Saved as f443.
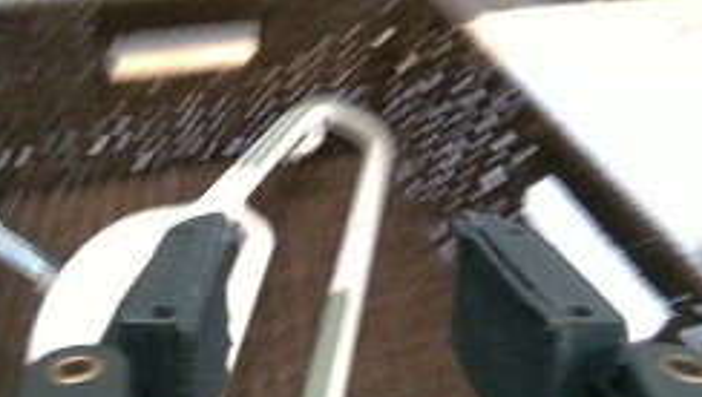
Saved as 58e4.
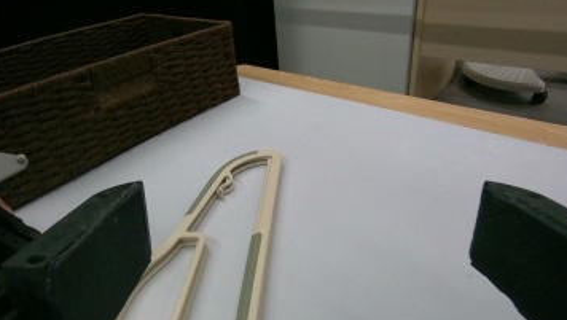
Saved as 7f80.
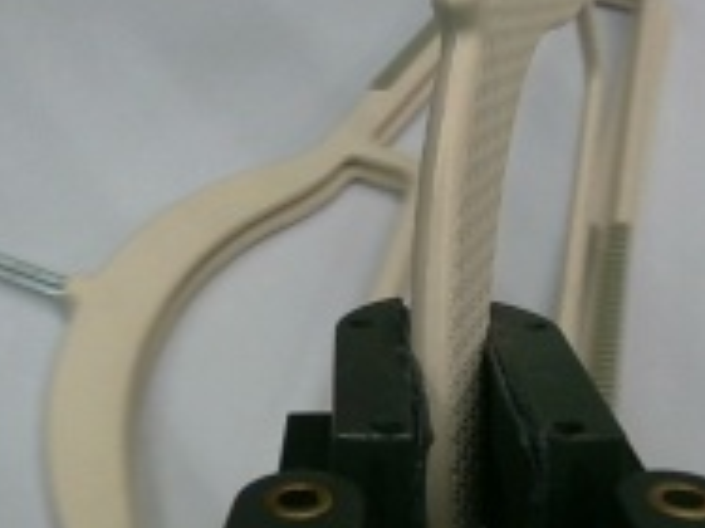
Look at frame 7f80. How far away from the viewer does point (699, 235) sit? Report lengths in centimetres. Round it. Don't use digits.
Twenty-five centimetres.
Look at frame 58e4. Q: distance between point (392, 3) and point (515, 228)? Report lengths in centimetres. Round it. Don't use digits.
One hundred fifty centimetres.
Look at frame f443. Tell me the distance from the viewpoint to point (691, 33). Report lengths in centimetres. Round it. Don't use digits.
Sixty centimetres.
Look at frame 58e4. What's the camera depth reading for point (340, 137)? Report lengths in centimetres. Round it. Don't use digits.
Forty-four centimetres.
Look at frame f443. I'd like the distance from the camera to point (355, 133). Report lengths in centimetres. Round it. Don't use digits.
Forty centimetres.
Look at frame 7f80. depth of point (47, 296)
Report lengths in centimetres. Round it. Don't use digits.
Twenty centimetres.
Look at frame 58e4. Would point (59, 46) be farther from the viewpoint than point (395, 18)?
No.
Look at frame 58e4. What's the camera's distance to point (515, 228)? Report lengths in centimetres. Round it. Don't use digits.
Eight centimetres.
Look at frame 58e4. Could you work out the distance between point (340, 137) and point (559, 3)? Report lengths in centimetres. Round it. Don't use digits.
One hundred fifteen centimetres.
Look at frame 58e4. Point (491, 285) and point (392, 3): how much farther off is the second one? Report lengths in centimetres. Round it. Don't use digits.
One hundred fourteen centimetres.
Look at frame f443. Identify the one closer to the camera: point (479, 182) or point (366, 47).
Point (479, 182).
